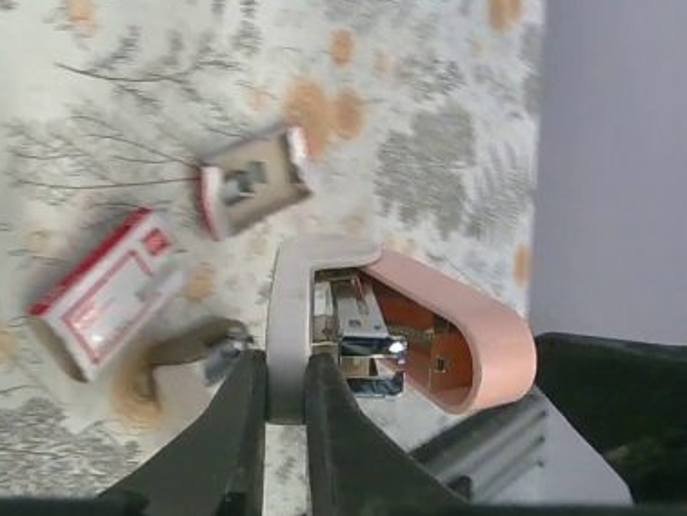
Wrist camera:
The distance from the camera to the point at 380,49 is 45.6 centimeters.
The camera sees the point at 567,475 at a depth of 80.2 centimeters.
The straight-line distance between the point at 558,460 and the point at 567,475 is 1.8 centimeters.
